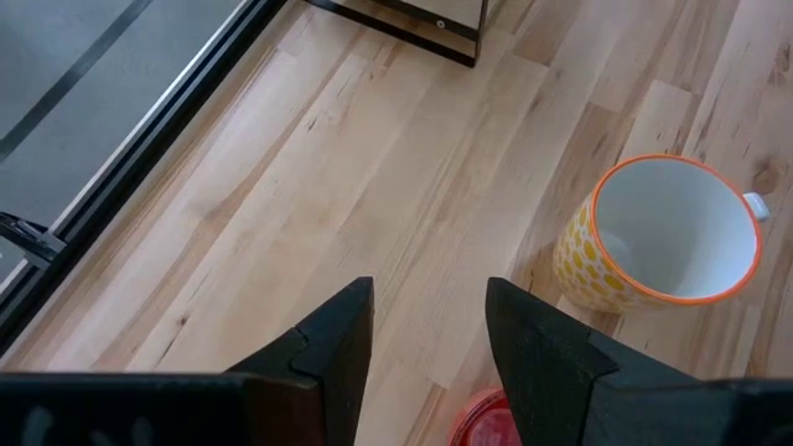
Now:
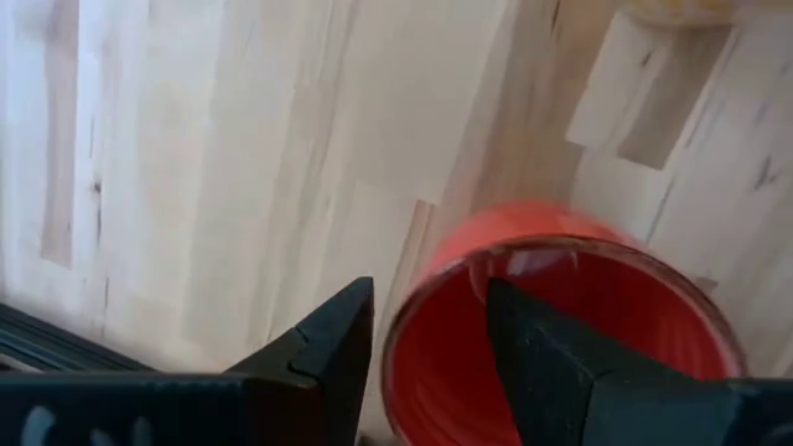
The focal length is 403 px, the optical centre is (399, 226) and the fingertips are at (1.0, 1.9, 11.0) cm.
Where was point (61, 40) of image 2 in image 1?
[214, 221]
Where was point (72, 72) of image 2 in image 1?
[210, 242]
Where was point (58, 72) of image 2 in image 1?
[200, 239]
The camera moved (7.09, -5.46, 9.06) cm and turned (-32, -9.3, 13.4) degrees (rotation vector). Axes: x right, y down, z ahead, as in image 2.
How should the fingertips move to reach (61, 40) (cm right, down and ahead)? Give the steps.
Match in image 1: (214, 221)
Lens distortion: small
Corrected for the turn = (214, 221) rotated by (32, 9.3, -13.4) degrees = (245, 22)
Disparity in x = 245 - 61 = 184 px
Pixels from centre = 245 - 399 = -154 px
Depth = (focal length × move right - pixels from centre × move ahead) / disparity = (403 × 7.09 - (-154) × 9.06) / 184 = (2857.27 - (-1395.24)) / 184 = 4252.51 / 184 = 23.1 cm
Right of the camera ≈ -19.6 cm
Down from the camera ≈ -10.9 cm
Offset = (right, down, depth) - fingertips = (-19.6, -10.9, 23.1) - (1.0, 1.9, 11.0) = (-20.6, -12.8, 12.1) cm
Between the fingers? no
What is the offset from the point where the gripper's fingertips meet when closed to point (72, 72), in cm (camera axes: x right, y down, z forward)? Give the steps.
Match in image 1: (210, 242)
Lens distortion: small
Corrected for the turn = (210, 242) rotated by (32, 9.3, -13.4) degrees = (251, 47)
Disparity in x = 251 - 72 = 179 px
Pixels from centre = 251 - 399 = -148 px
Depth = (focal length × move right - pixels from centre × move ahead) / disparity = (403 × 7.09 - (-148) × 9.06) / 179 = (2857.27 - (-1340.88)) / 179 = 4198.15 / 179 = 23.5 cm
Right of the camera ≈ -19.3 cm
Down from the camera ≈ -9.1 cm
Offset = (right, down, depth) - fingertips = (-19.3, -9.1, 23.5) - (1.0, 1.9, 11.0) = (-20.3, -11.0, 12.5) cm
Between the fingers? no
